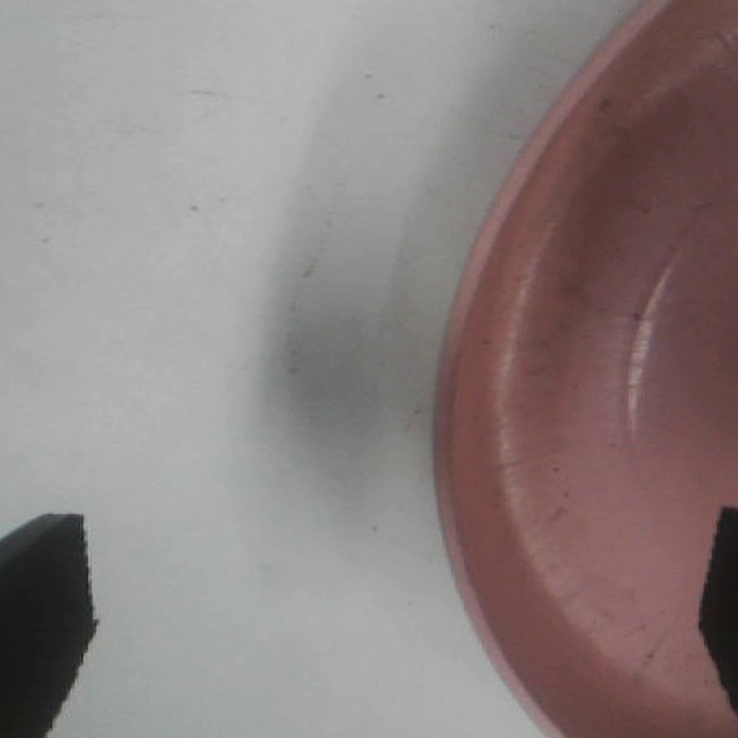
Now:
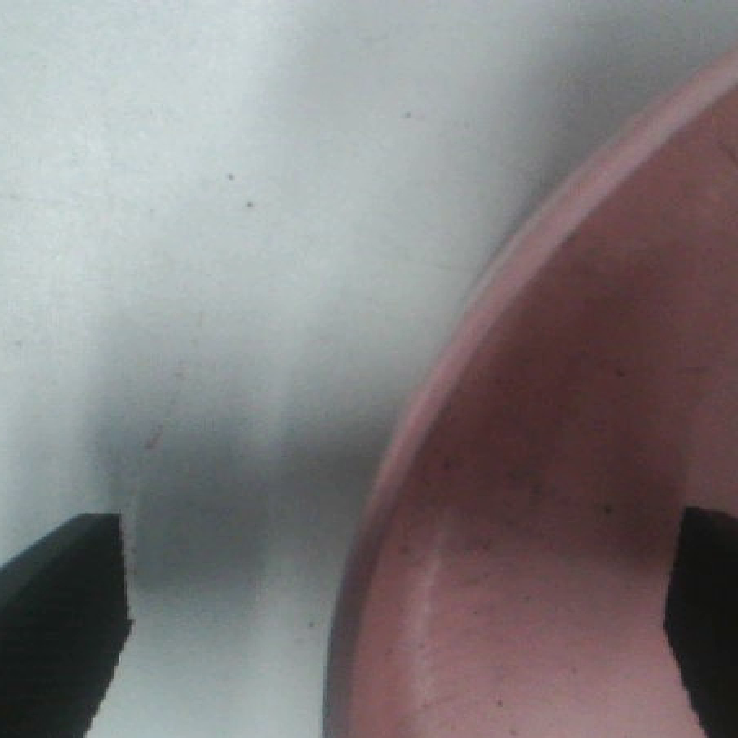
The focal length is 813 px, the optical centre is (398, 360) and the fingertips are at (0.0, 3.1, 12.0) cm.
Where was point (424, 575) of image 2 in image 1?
[500, 363]
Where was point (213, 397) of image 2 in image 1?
[350, 239]
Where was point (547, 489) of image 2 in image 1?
[590, 300]
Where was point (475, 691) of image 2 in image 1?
[538, 458]
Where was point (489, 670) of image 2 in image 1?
[548, 442]
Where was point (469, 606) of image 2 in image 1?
[533, 391]
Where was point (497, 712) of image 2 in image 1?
[554, 477]
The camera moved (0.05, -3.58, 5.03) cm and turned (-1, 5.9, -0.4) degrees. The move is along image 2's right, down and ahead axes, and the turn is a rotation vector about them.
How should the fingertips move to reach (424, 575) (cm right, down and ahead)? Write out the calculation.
Match in image 1: (500, 363)
Lens distortion: small
With the camera's turn undone = (500, 363) rotated by (1, -5.9, 0.4) degrees = (416, 349)
Shift in y = 349 - 575 = -226 px
Pixels from centre = 349 - 360 = -11 px
Depth = (focal length · move down - pixels from centre · move ahead) / shift = (813 · (-3.58) - (-11) · 5.03) / (-226) = (-2910.54 - (-55.33)) / (-226) = -2855.21 / (-226) = 12.6 cm
Right of the camera = (x - centre x) · depth / focal length = (424 - 398) · 12.6 / 813 = 0.4 cm
Down from the camera = (y - centre y) · depth / focal length = (575 - 360) · 12.6 / 813 = 3.3 cm
From the fingertips = (right, down, depth) - fingertips = (0.4, 3.3, 12.6) - (0.0, 3.1, 12.0) = (0.4, 0.2, 0.6) cm
If I closed now, would that point be between the fingertips? yes
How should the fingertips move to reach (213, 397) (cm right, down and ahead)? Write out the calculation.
Match in image 1: (350, 239)
Lens distortion: small
With the camera's turn undone = (350, 239) rotated by (1, -5.9, 0.4) degrees = (266, 222)
Shift in y = 222 - 397 = -175 px
Pixels from centre = 222 - 360 = -138 px
Depth = (focal length · move down - pixels from centre · move ahead) / shift = (813 · (-3.58) - (-138) · 5.03) / (-175) = (-2910.54 - (-694.14)) / (-175) = -2216.4 / (-175) = 12.7 cm
Right of the camera = (x - centre x) · depth / focal length = (213 - 398) · 12.7 / 813 = -2.9 cm
Down from the camera = (y - centre y) · depth / focal length = (397 - 360) · 12.7 / 813 = 0.6 cm
From the fingertips = (right, down, depth) - fingertips = (-2.9, 0.6, 12.7) - (0.0, 3.1, 12.0) = (-2.9, -2.5, 0.7) cm
If I closed now, would that point be between the fingertips? no
